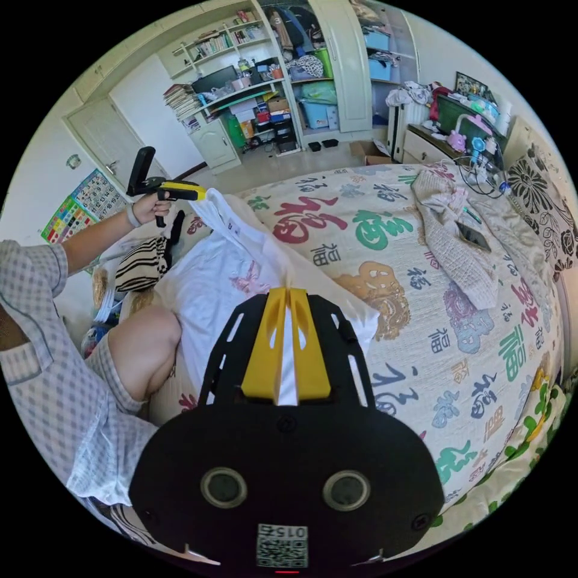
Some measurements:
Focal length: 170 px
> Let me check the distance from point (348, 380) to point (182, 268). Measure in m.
0.620 meters.
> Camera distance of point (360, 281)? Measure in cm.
38.0 centimeters.
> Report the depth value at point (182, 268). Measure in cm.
51.8 centimeters.
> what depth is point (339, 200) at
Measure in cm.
49.5 centimeters.
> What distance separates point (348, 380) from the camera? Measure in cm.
6.1 centimeters.
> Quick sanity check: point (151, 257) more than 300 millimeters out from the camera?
Yes.
